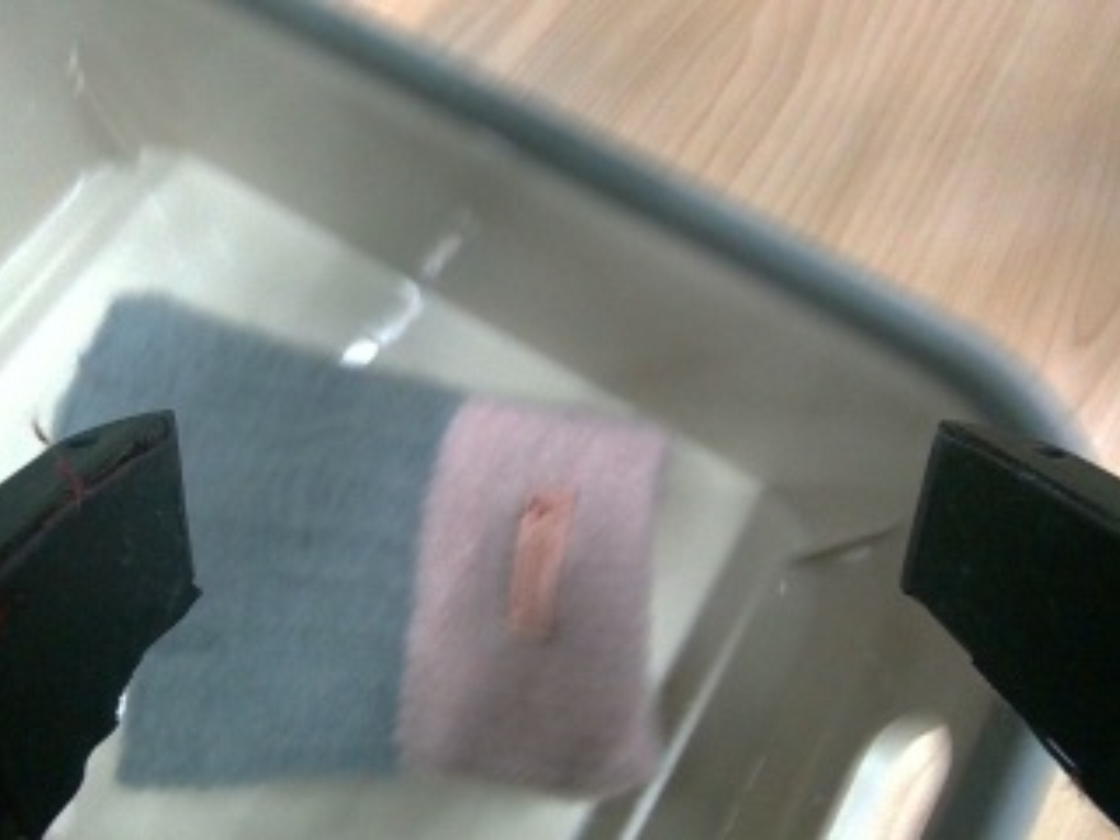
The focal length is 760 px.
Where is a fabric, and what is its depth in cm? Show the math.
Position in the image: (344, 663)
Endpoints: (354, 771), (361, 372)
Apparent span = √((361 - 354)² + (771 - 372)²) = 399 px
Real span ≈ 8.9 cm
Distance from the camera = focal length × real span / apparent span = 760 × 8.9 / 399 = 17.0 cm
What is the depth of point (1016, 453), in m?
0.08
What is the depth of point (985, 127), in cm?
23.6
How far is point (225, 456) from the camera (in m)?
0.18
